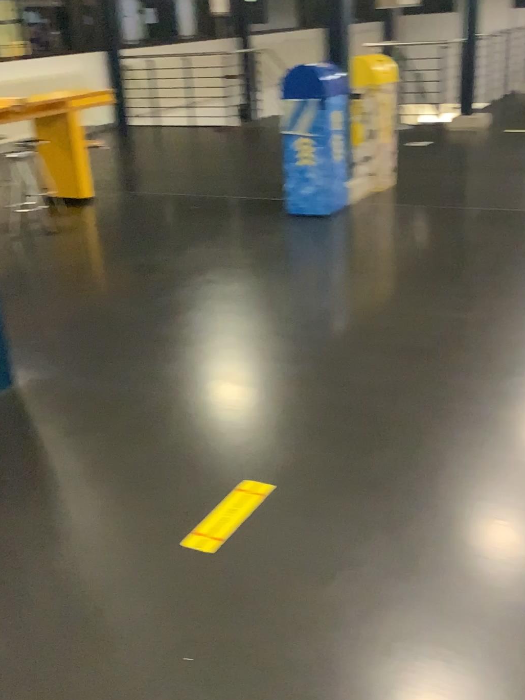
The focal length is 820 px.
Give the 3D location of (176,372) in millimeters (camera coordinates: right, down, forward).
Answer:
(-379, 98, 3579)

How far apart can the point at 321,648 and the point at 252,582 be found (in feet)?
1.02

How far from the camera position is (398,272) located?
4701 mm

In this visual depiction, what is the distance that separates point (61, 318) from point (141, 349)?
2.29 ft

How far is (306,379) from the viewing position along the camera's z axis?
11.2 ft

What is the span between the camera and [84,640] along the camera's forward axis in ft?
6.66

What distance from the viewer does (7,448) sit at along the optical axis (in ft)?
9.86

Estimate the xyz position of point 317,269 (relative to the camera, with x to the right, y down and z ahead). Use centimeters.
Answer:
(33, -48, 485)

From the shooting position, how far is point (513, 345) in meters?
3.63

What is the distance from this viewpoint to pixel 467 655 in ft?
6.26

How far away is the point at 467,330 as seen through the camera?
12.6ft

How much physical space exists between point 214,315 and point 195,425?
124cm

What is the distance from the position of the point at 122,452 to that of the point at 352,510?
0.89 meters

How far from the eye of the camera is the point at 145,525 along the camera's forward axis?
2491mm

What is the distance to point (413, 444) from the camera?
9.39ft

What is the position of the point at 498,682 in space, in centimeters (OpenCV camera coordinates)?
(53, 75, 183)

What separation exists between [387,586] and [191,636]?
0.53 metres
